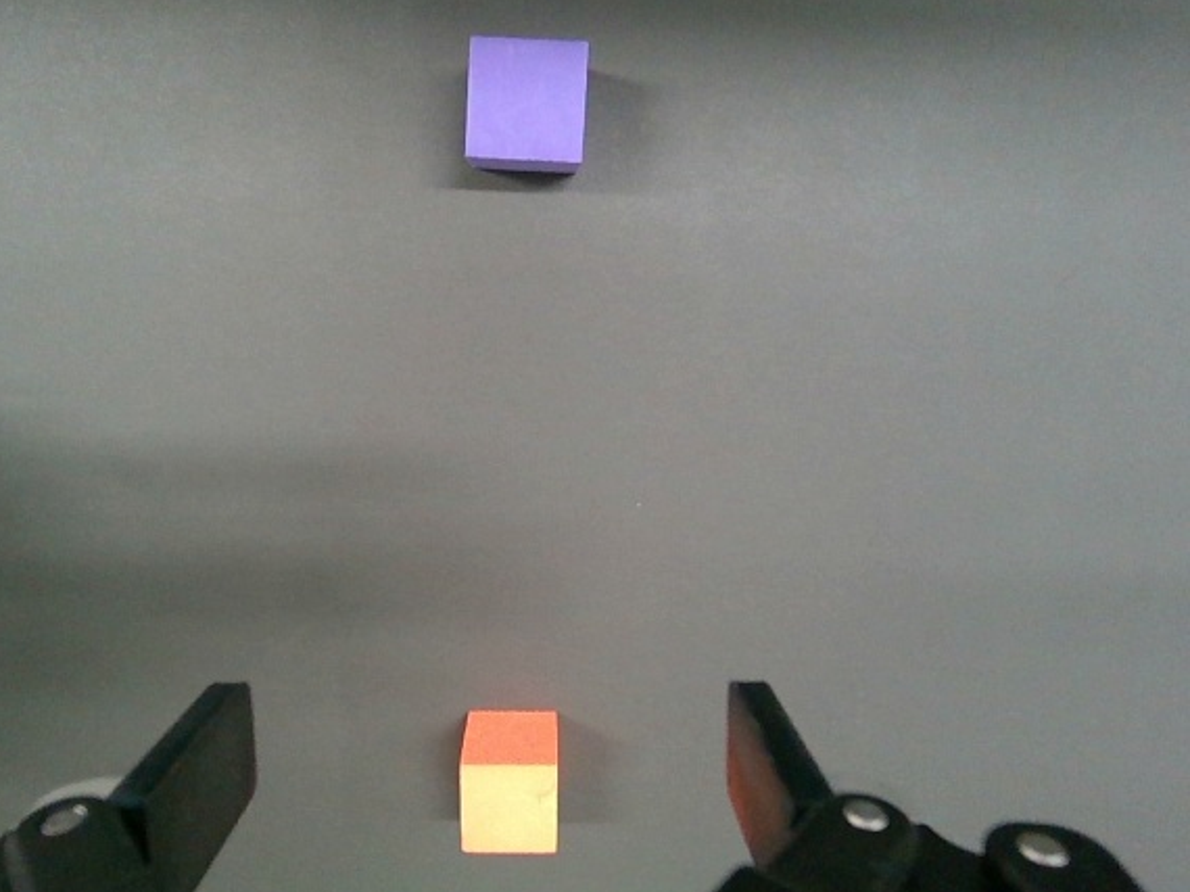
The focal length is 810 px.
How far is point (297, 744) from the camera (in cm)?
55.2
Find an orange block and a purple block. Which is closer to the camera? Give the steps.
Orange block: pixel (510, 746), depth ≈ 50.8 cm
Purple block: pixel (525, 82), depth ≈ 41.1 cm
Depths: 41.1 < 50.8
Closer: purple block
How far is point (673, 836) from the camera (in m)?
0.560
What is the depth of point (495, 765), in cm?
49.0
